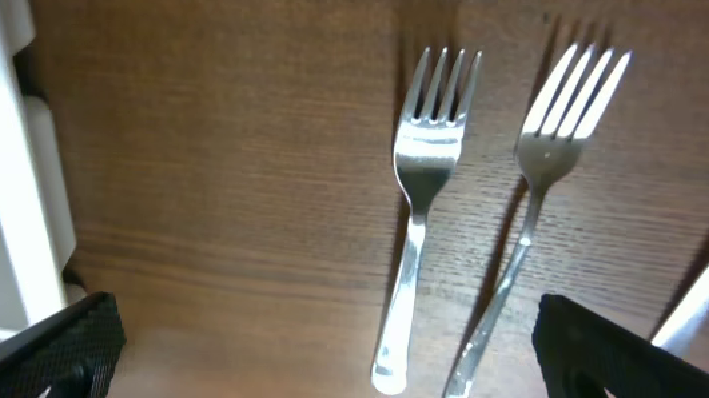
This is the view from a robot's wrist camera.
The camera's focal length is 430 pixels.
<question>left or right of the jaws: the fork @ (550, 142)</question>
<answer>right</answer>
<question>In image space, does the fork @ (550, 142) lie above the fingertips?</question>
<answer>yes</answer>
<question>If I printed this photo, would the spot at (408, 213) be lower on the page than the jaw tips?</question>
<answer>no</answer>
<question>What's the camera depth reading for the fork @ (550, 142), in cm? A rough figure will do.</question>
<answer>about 17 centimeters</answer>
